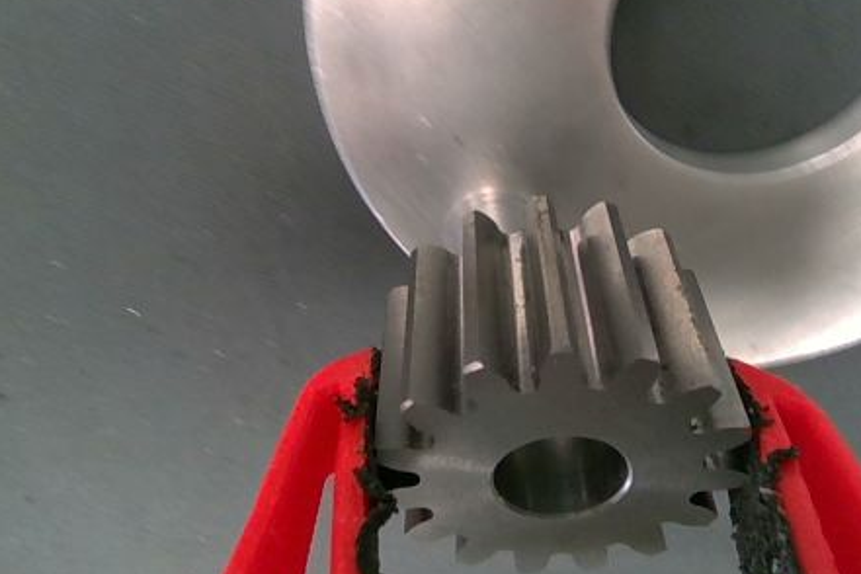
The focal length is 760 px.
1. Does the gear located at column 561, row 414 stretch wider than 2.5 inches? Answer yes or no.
No
